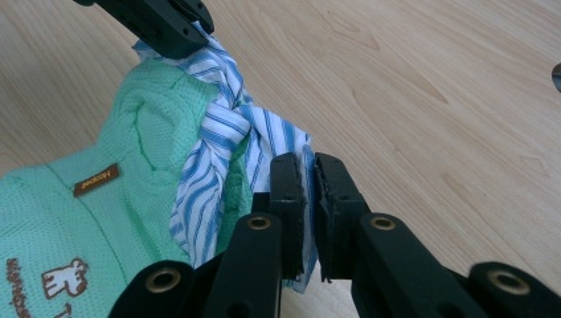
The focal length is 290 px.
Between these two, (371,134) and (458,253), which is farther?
(371,134)

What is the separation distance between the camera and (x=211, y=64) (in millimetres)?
133

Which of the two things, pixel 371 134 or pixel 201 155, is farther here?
pixel 371 134

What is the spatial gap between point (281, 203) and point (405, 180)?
15.1 centimetres

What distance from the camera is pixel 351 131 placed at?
0.693 ft

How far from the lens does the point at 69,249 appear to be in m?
0.17

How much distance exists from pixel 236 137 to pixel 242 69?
149mm

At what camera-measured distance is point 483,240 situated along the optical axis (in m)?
0.18

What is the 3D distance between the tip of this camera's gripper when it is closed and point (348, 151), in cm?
10.1

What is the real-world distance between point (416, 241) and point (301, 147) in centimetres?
4.2

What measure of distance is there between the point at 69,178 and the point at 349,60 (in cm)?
22.6

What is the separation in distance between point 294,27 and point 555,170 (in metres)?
0.23

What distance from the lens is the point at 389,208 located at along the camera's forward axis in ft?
0.62

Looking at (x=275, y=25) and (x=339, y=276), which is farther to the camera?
(x=275, y=25)

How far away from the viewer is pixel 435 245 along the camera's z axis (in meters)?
0.18

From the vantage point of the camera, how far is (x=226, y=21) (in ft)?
0.84

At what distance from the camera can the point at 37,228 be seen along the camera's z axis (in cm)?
17.8

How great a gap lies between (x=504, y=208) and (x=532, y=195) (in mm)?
24

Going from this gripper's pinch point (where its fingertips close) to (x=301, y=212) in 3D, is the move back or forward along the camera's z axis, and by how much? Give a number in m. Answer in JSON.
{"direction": "back", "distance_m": 0.038}

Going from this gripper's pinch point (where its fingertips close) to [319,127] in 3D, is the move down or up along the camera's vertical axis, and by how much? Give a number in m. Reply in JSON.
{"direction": "up", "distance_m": 0.029}

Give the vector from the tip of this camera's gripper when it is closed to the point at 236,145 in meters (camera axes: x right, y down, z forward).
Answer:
(-0.024, -0.011, -0.011)

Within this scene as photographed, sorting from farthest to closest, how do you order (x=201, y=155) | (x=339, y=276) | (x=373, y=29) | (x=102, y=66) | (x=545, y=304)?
(x=373, y=29), (x=102, y=66), (x=201, y=155), (x=339, y=276), (x=545, y=304)

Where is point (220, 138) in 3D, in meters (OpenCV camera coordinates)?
(-0.021, -0.007, 0.100)

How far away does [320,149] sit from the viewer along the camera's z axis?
20.5 cm

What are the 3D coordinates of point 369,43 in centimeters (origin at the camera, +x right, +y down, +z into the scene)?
(7.8, -10.0, 24.8)

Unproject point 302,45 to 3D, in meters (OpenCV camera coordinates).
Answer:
(0.019, -0.096, 0.245)

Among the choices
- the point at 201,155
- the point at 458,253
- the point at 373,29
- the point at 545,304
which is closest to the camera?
the point at 545,304
